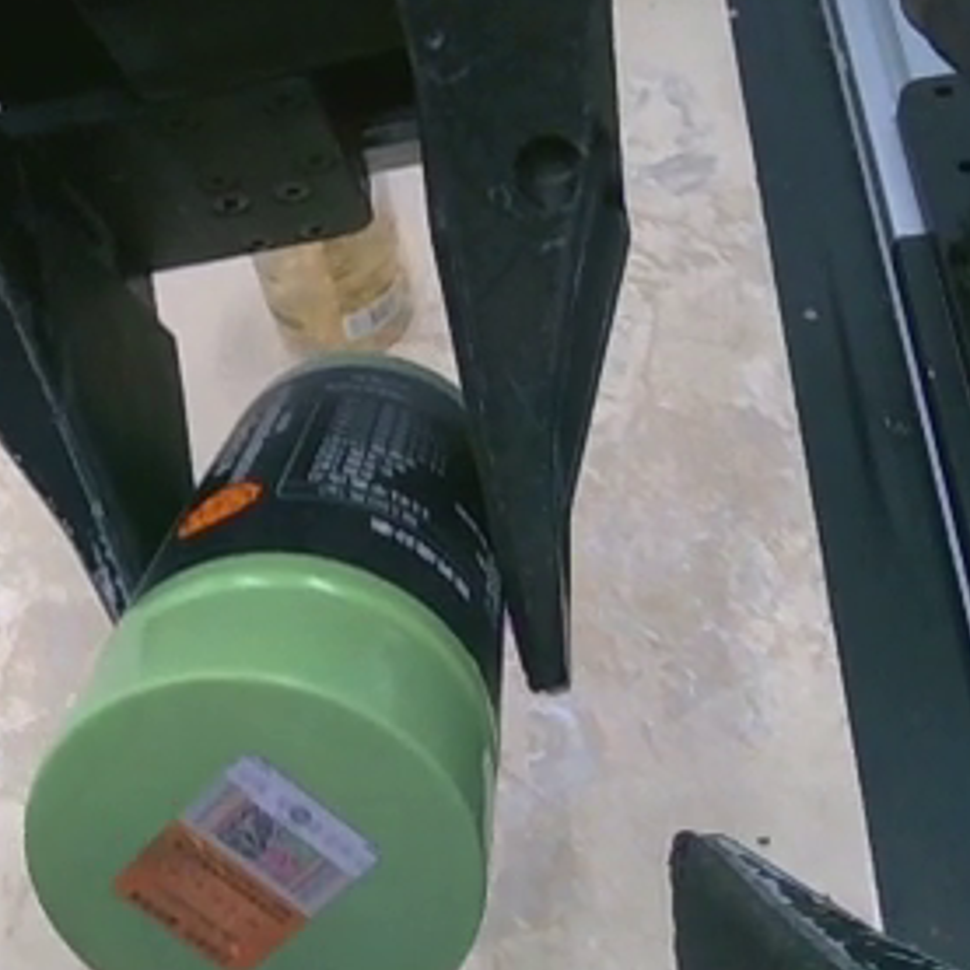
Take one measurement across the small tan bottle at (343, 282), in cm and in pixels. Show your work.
True span ≈ 4.9 cm
Opposite edges: (272, 311), (406, 257)
Span in the image = √((406 − 272)² + (311 − 257)²) = 144 px
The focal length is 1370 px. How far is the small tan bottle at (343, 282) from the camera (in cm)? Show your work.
Distance = focal length × true span / span in the image = 1370 × 4.9 / 144 = 46.6 cm
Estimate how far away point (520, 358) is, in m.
0.17
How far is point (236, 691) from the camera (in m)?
0.13
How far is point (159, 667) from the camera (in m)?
0.14
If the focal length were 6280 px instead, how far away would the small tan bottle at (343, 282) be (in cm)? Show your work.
Distance = focal length × true span / span in the image = 6280 × 4.9 / 144 = 213.7 cm
